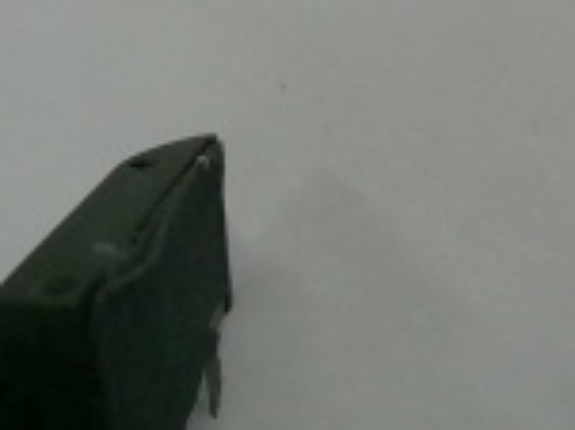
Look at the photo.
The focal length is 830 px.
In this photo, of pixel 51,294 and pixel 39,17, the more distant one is pixel 39,17.
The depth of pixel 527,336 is 0.114 m.
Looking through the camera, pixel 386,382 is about 0.114 m away.
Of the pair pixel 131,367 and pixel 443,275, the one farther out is pixel 443,275.
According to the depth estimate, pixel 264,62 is 0.137 m from the camera.
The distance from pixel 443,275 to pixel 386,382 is 0.017 m.
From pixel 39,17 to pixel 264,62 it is 0.039 m.
